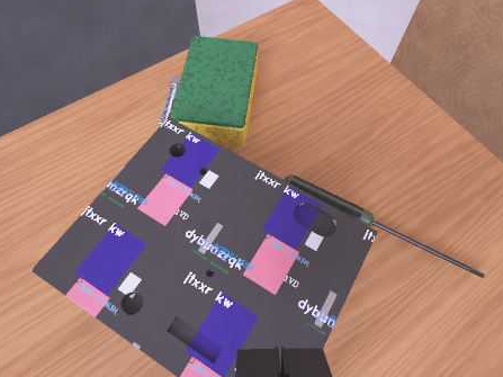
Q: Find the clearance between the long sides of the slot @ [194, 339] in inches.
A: 0.3 inches
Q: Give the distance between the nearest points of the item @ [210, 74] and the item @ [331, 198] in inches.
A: 1.8 inches
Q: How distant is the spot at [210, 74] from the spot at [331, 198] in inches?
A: 5.4 inches
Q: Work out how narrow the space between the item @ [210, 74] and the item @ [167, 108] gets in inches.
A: 0.2 inches
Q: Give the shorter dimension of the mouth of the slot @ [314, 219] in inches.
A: 0.6 inches
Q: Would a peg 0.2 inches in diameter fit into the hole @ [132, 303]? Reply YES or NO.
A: YES
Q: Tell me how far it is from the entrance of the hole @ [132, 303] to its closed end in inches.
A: 0.2 inches
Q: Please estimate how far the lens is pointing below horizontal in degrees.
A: 65 deg
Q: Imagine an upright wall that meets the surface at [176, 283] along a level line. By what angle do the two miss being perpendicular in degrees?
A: 0 deg
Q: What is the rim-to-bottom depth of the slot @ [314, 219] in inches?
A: 0.2 inches
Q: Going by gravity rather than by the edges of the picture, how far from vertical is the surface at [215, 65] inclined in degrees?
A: 90 deg
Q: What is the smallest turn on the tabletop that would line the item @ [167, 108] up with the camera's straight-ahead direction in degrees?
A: 9 deg
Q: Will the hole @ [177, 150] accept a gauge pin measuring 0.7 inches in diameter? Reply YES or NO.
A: NO
